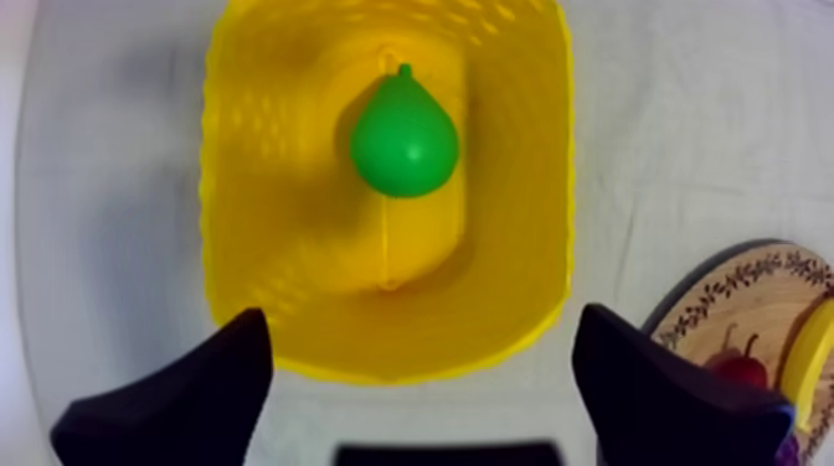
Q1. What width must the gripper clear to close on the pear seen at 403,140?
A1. 6.4 cm.

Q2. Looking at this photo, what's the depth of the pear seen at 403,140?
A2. 27.2 cm.

